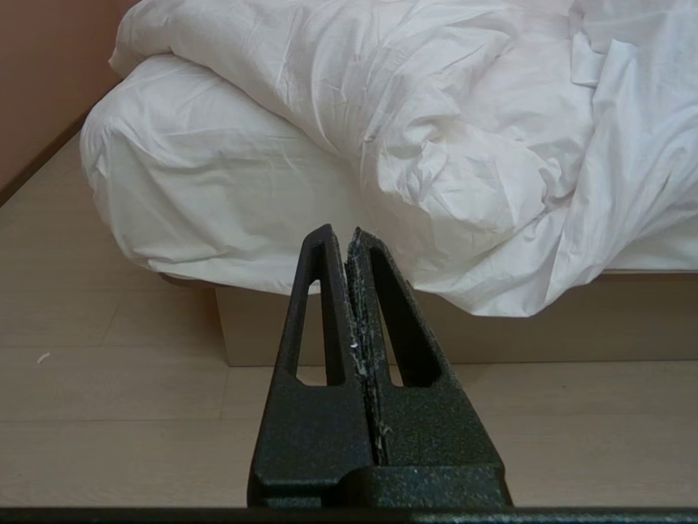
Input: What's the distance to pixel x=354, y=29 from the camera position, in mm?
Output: Its depth is about 585 mm.
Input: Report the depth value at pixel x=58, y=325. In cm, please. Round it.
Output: Looks like 106 cm.
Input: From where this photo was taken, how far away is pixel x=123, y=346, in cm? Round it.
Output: It's 102 cm away.
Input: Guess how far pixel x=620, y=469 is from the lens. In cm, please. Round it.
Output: Close to 85 cm.
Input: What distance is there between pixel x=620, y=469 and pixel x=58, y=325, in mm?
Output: The distance is about 1204 mm.
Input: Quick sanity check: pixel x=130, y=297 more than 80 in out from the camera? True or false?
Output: False
